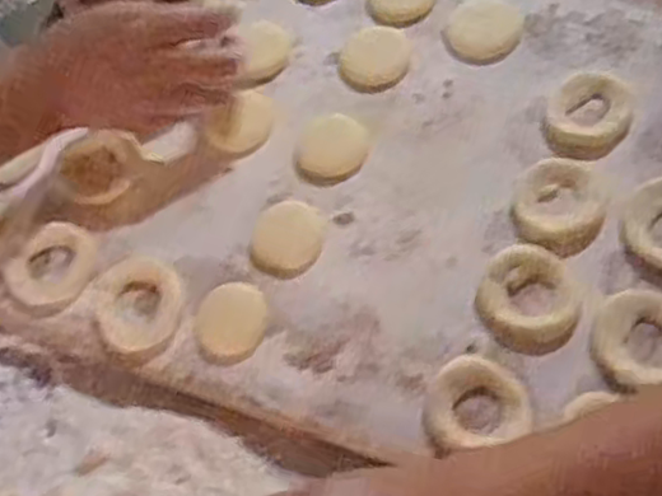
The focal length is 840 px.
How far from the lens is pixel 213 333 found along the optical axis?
1.908 feet

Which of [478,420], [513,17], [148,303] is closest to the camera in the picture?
[478,420]

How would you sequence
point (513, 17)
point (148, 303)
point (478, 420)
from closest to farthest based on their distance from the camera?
point (478, 420) < point (148, 303) < point (513, 17)

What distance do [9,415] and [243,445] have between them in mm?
181

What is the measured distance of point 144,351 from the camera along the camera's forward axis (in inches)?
22.92

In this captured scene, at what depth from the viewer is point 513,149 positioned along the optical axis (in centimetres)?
62.7

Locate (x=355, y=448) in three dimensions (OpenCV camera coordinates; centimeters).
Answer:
(1.6, 12.6, 53.0)

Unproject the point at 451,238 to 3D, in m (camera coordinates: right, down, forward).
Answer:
(0.084, -0.007, 0.589)

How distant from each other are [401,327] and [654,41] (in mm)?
309

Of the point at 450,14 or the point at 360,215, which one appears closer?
the point at 360,215

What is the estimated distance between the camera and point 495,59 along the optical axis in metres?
0.670

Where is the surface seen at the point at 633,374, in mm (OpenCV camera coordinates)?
(188, 79, 518)

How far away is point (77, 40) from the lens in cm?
61.0

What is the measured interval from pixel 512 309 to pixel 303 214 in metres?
0.163

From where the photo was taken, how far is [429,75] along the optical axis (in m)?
0.663

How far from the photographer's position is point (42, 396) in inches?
24.24

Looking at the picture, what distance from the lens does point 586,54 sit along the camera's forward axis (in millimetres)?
658

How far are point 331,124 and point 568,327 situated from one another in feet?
0.768

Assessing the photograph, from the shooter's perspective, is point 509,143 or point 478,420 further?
point 509,143

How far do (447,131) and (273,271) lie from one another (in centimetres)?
17.1

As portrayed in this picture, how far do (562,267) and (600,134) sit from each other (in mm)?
112

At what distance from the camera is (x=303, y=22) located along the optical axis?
0.704 m

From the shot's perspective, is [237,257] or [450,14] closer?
[237,257]
